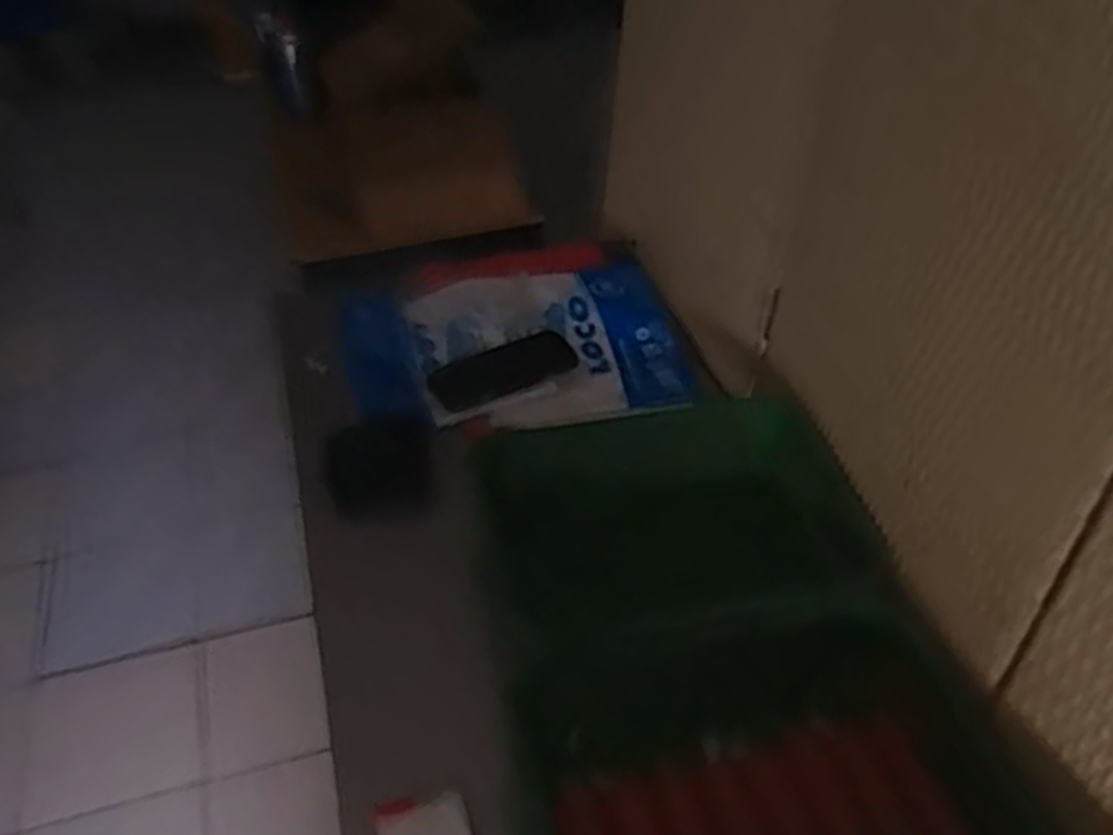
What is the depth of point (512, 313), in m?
1.21
